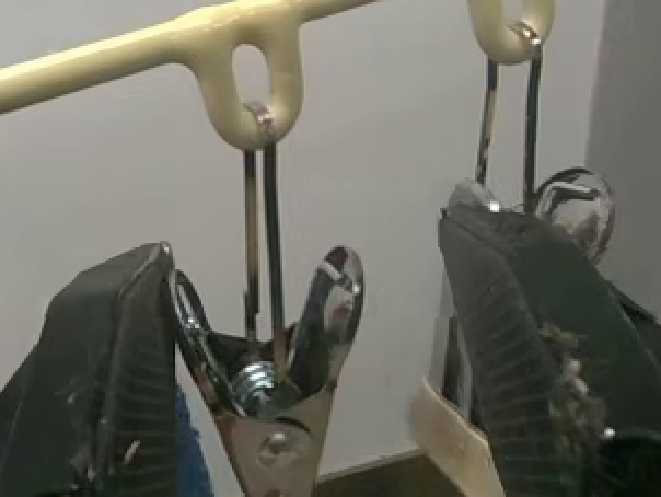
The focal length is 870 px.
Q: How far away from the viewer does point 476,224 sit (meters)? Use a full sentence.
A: In this image, the depth of point 476,224 is roughly 0.097 meters.
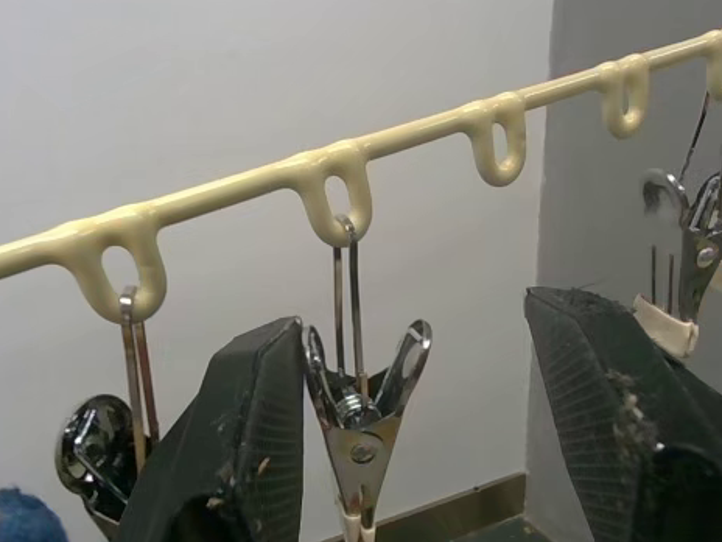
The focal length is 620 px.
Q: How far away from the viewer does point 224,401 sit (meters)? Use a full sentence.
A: In this image, the depth of point 224,401 is roughly 0.077 meters.
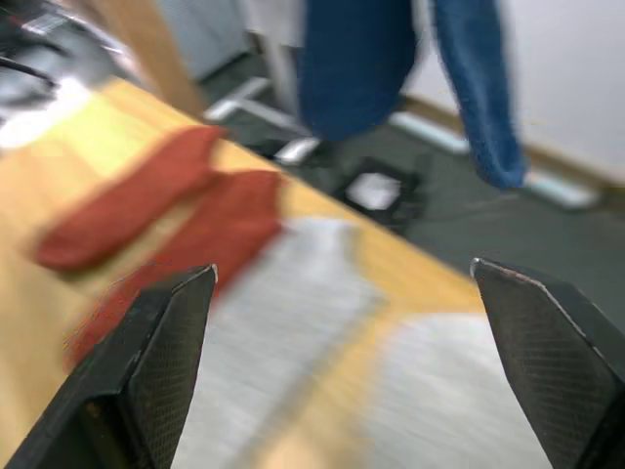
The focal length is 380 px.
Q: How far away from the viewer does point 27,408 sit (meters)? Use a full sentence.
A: In this image, the depth of point 27,408 is roughly 0.235 meters.
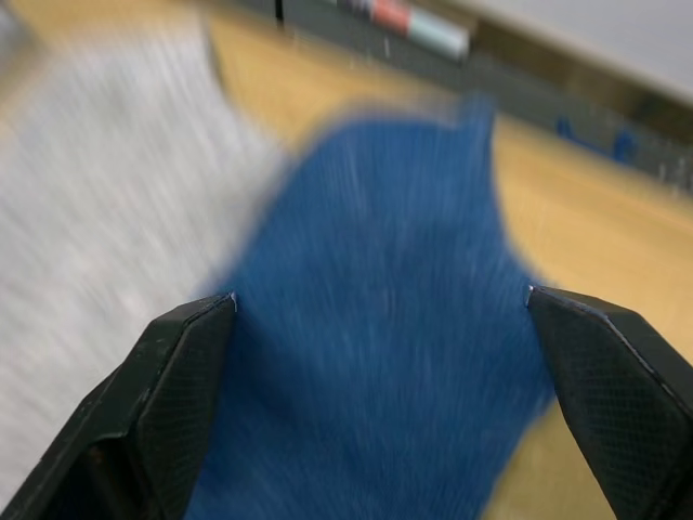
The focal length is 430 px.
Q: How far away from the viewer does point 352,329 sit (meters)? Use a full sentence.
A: In this image, the depth of point 352,329 is roughly 0.098 meters.
